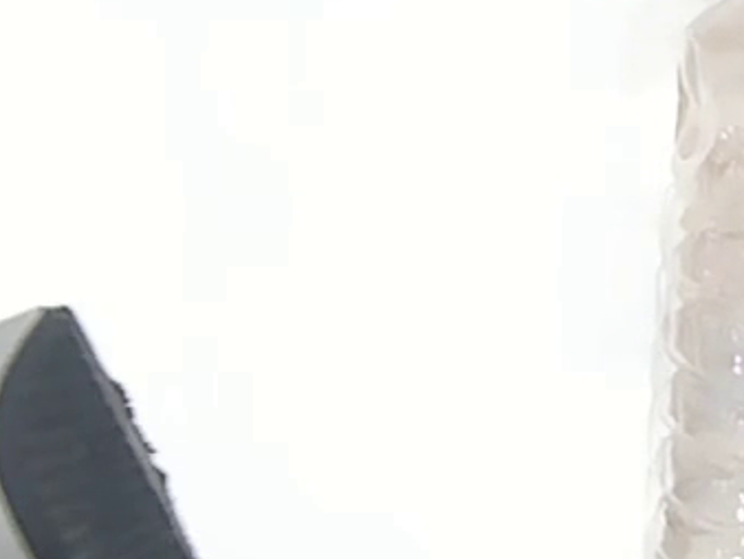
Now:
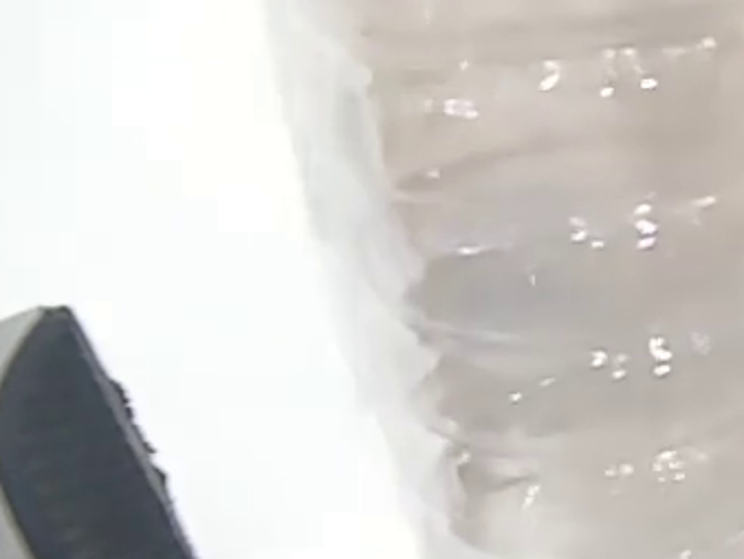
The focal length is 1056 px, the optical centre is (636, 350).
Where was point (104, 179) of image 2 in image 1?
[470, 270]
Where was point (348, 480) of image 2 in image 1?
[567, 517]
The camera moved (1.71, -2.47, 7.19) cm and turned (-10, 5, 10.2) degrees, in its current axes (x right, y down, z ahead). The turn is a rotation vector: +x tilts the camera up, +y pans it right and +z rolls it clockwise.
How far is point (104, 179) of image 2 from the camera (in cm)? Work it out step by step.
Same point in image 1: (470, 270)
Lens distortion: too large to triangulate
Depth by eye: about 16.2 cm
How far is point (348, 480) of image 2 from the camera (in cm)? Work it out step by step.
Same point in image 1: (567, 517)
Lens distortion: small
With the camera's turn undone = (567, 517) rotated by (10, -5, -10.2) degrees = (490, 350)
Disparity in x = 490 - 348 = 142 px
Pixels from centre = 490 - 636 = -146 px
Depth = (focal length * move right - pixels from centre * move ahead) / disparity = (1056 * 1.71 - (-146) * 7.19) / 142 = (1805.76 - (-1049.74)) / 142 = 2855.5 / 142 = 20.1 cm
